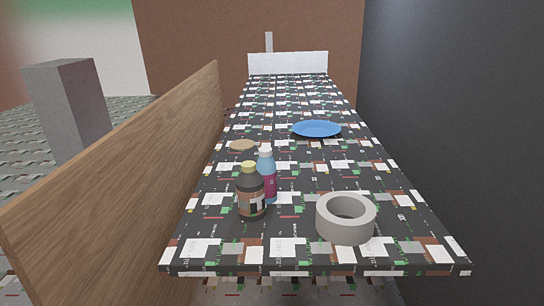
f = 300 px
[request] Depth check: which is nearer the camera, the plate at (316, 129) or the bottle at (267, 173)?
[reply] The bottle
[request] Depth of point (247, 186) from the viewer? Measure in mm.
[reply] Approx. 583 mm
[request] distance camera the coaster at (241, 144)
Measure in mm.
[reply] Approx. 983 mm
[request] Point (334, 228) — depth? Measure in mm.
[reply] Approx. 539 mm
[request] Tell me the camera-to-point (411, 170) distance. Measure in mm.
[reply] Approx. 1297 mm
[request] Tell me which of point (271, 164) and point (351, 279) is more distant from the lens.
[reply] Point (351, 279)
